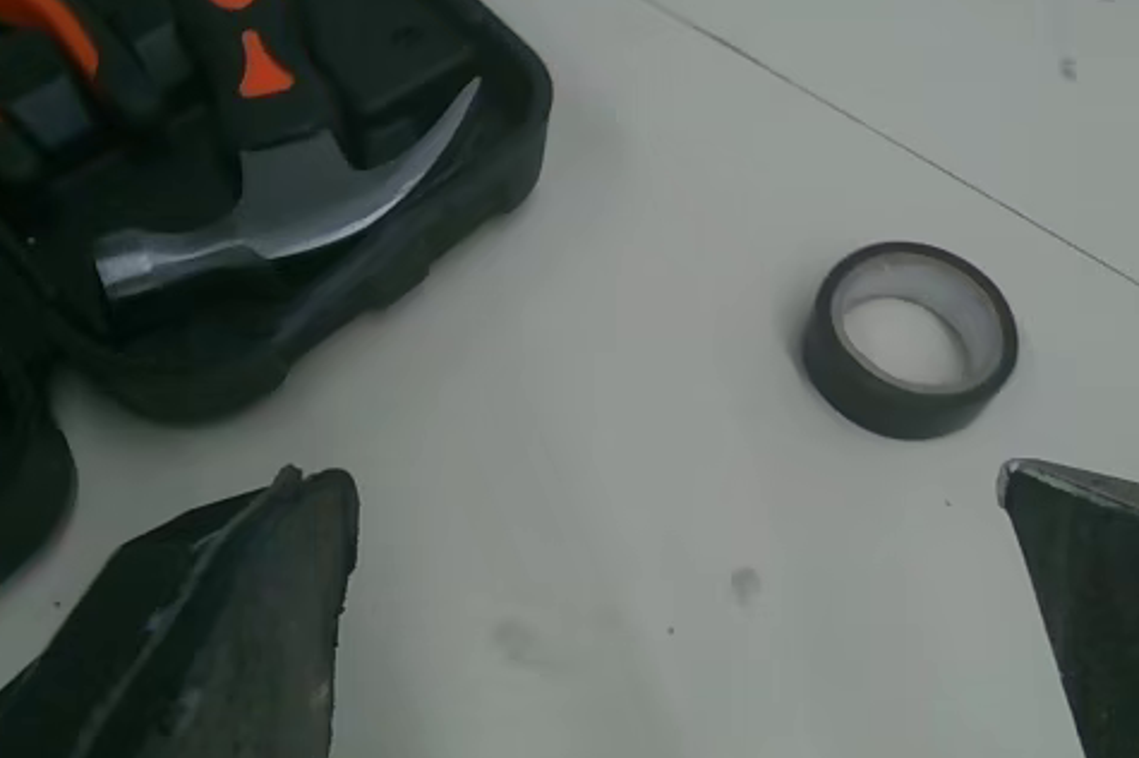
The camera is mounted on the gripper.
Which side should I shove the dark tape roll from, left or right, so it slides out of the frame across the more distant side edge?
right
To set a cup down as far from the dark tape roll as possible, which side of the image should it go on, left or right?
left
